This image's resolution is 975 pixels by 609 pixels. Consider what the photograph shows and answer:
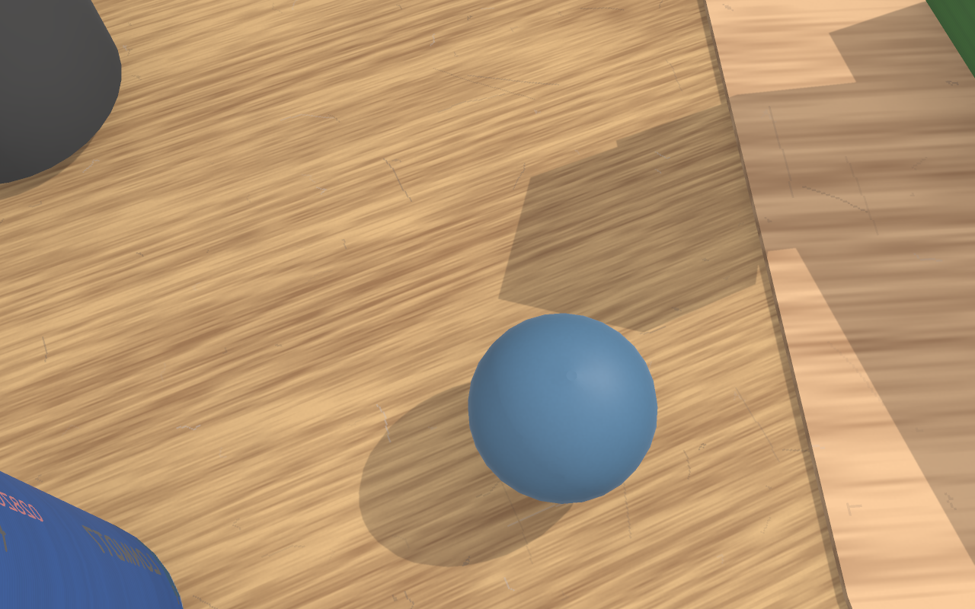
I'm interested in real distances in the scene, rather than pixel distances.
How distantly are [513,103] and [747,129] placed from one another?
6.9cm

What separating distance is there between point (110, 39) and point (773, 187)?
19.4cm

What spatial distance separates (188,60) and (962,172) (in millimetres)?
230

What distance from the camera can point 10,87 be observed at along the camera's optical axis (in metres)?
0.211

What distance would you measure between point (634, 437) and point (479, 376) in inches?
1.41

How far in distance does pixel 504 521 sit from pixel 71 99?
15.8cm

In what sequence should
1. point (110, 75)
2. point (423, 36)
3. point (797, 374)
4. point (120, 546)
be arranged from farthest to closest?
point (423, 36) → point (110, 75) → point (797, 374) → point (120, 546)

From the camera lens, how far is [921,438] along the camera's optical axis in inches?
8.46

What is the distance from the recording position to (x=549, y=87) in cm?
26.0

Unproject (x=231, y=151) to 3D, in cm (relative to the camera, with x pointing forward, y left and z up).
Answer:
(24.9, 7.4, 4.4)

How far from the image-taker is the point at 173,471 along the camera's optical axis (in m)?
0.211

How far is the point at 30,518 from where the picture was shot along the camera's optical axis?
134mm

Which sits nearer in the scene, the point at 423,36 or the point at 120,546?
the point at 120,546

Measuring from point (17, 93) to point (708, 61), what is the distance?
19.3 cm

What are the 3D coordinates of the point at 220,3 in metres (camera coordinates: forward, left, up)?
(0.272, 0.084, 0.095)

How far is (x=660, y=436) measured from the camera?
0.216 meters

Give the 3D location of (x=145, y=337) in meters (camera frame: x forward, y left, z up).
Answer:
(0.225, 0.089, -0.009)

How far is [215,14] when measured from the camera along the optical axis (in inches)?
10.62

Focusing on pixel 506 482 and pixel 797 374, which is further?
pixel 797 374

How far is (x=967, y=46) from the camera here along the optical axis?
0.854 ft

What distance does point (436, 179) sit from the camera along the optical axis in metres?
0.246

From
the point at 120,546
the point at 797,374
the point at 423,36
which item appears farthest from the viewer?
the point at 423,36

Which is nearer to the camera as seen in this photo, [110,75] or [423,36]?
[110,75]
